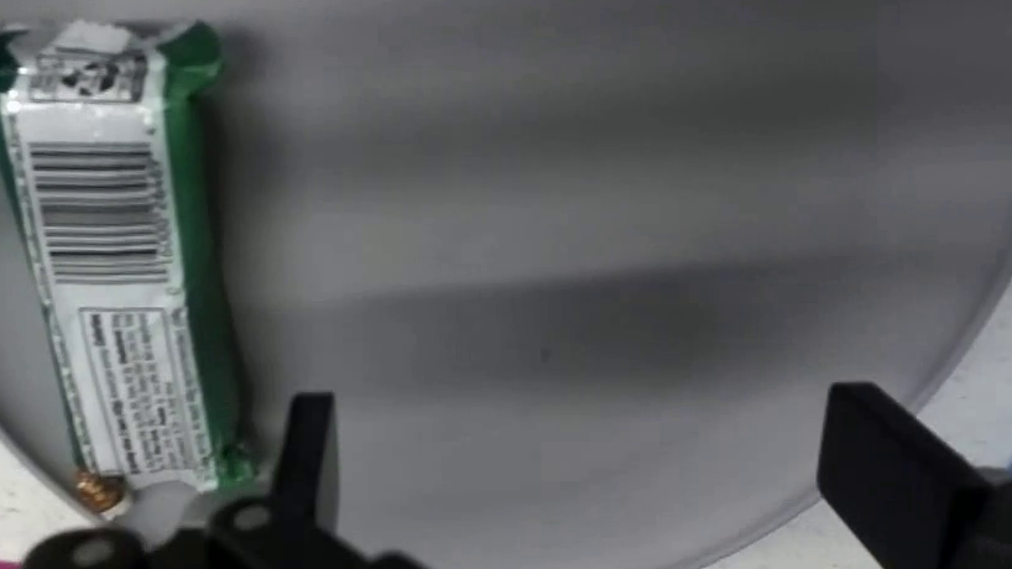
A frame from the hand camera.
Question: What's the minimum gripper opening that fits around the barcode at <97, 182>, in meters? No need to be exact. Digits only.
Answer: 0.03

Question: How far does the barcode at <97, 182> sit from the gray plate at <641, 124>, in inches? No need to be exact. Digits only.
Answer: 5

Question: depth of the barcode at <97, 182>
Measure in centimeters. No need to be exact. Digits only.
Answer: 19

